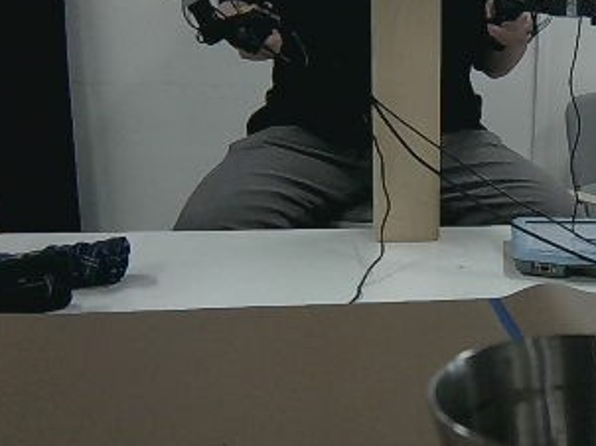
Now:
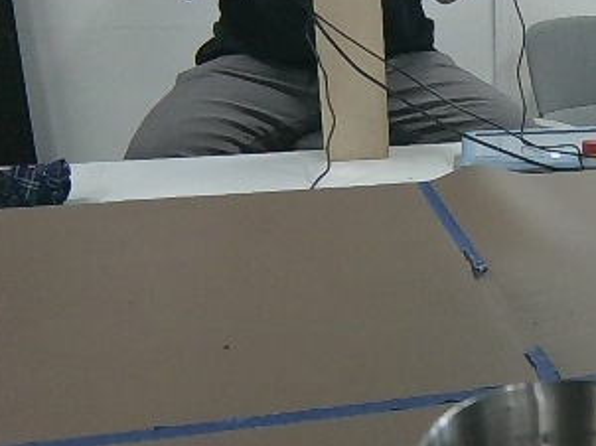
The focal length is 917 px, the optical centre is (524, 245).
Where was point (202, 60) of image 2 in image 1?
[253, 129]
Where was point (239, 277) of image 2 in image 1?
[326, 414]
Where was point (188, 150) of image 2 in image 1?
[239, 222]
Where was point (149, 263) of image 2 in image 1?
[234, 391]
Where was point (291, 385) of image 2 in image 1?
out of view
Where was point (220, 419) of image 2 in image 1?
out of view
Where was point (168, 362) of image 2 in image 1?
out of view
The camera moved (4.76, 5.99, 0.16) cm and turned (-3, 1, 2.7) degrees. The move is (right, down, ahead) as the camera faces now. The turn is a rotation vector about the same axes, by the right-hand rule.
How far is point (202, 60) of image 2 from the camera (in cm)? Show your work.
In image 1: (253, 129)
Lens distortion: small
With the camera's turn undone = (253, 129) rotated by (3, -1, -2.7) degrees = (227, 93)
Disparity in y = 93 − 60 = 33 px
Pixels from centre = 93 − 245 = -152 px
Depth = (focal length × move down − pixels from centre × move ahead) / disparity = (917 × 5.99 − (-152) × 0.16) / 33 = (5492.83 − (-24.32)) / 33 = 5517.15 / 33 = 167.2 cm
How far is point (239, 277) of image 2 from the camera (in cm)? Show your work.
In image 1: (326, 414)
Lens distortion: small
With the camera's turn undone = (326, 414) rotated by (3, -1, -2.7) degrees = (318, 375)
Disparity in y = 375 − 277 = 98 px
Pixels from centre = 375 − 245 = 130 px
Depth = (focal length × move down − pixels from centre × move ahead) / disparity = (917 × 5.99 − 130 × 0.16) / 98 = (5492.83 − 20.8) / 98 = 5472.03 / 98 = 55.8 cm
